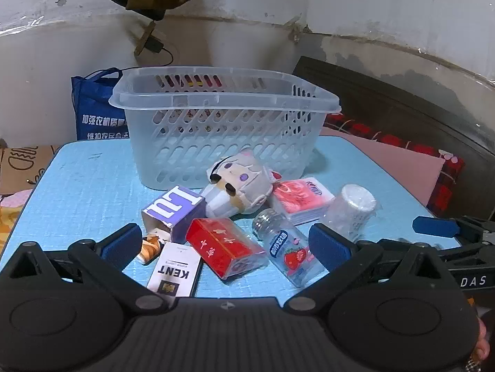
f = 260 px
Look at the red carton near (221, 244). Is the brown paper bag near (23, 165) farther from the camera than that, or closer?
Farther.
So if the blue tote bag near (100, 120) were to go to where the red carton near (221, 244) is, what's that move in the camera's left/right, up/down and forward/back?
0.414 m to the right, 0.221 m down, 0.581 m back.
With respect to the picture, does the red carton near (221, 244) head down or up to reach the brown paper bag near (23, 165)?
Up.
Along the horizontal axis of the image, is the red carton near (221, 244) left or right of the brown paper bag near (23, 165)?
Right.
